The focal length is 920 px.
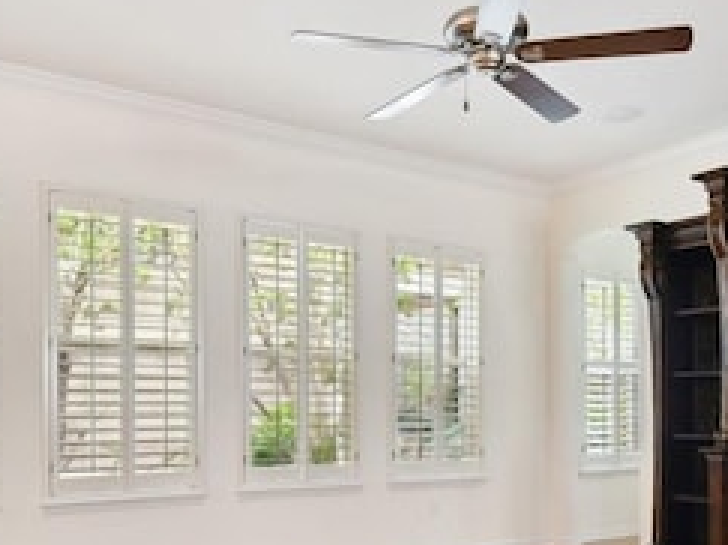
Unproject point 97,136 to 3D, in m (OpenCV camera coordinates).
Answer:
(-1.55, -0.77, 5.72)

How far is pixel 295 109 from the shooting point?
5.98m

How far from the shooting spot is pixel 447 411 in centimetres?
688

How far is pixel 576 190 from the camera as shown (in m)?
7.52

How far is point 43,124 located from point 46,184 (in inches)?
13.5

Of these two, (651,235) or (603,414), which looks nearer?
(651,235)

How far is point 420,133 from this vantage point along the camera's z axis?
6429 millimetres

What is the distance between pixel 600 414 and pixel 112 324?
421 cm

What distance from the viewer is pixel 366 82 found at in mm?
5477

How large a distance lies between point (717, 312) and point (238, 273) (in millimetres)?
3137

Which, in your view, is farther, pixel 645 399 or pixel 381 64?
pixel 645 399

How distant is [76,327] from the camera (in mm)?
5418

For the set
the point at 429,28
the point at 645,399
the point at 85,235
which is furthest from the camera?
the point at 645,399

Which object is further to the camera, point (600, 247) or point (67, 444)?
point (600, 247)

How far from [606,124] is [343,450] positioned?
2819 mm

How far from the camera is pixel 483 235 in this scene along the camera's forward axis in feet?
24.1

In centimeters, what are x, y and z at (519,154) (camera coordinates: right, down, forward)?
(117, -84, 687)

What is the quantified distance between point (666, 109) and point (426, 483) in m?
3.08

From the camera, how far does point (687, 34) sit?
11.3 feet

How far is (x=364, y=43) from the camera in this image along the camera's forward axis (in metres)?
3.63

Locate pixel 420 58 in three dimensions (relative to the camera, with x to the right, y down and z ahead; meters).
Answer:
(0.32, -1.11, 5.08)

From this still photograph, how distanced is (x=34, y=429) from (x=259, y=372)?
56.5 inches

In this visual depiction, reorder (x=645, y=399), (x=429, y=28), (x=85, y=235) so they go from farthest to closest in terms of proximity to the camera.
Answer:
(x=645, y=399), (x=85, y=235), (x=429, y=28)
